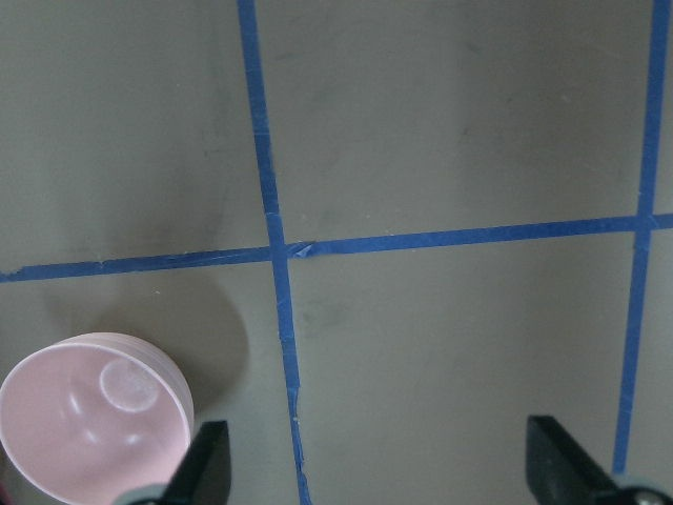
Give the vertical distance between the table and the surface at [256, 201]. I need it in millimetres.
0

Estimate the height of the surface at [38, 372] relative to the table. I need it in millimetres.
35

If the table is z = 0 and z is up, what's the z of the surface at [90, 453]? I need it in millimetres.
15

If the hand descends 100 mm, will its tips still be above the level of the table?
Yes.

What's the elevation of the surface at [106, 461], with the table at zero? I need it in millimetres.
16

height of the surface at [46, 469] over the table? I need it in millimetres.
43

